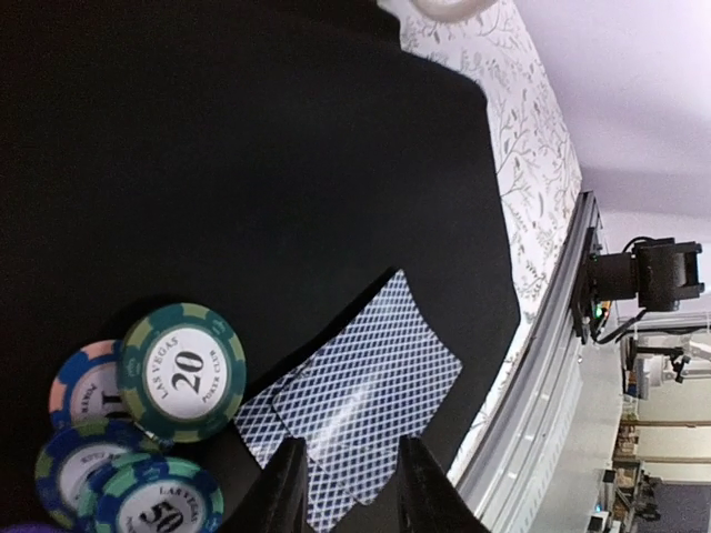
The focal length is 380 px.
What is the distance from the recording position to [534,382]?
28.2 cm

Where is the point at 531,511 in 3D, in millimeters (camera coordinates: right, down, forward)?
(167, 233, 272)

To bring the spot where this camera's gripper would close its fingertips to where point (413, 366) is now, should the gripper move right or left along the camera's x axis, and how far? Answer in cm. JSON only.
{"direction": "right", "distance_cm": 2.7}

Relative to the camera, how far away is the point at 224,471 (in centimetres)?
10.2

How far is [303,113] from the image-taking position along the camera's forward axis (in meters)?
0.138

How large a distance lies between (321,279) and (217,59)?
0.088 meters

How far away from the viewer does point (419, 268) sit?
6.99 inches

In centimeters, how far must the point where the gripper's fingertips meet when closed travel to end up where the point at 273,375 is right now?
3.9

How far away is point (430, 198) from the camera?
0.187 m

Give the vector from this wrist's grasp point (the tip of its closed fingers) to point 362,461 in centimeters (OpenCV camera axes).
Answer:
(0.4, 2.6, 4.0)

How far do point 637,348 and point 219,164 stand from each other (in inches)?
41.79

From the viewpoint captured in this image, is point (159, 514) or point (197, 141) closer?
point (159, 514)

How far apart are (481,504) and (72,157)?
0.939 ft

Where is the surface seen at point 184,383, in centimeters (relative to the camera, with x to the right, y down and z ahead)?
(-4.6, 3.4, 9.4)

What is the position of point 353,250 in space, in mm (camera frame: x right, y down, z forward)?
(1, -4, 150)

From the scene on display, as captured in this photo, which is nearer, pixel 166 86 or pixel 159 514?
pixel 159 514

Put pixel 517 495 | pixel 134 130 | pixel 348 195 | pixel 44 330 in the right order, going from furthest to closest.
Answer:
pixel 517 495
pixel 348 195
pixel 134 130
pixel 44 330

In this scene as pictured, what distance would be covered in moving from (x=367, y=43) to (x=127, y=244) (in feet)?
0.470

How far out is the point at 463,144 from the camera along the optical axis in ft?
0.691

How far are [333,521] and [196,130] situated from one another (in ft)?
0.478

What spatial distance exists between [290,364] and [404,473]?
58 mm

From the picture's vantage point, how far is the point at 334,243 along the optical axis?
0.143m

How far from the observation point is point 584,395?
1.326ft

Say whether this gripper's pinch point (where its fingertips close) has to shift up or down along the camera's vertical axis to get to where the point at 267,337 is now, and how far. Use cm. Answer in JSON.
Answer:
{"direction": "up", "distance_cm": 2.7}

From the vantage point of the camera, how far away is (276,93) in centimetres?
12.9

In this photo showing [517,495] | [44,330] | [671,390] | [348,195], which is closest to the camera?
[44,330]

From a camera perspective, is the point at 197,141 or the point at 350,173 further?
the point at 350,173
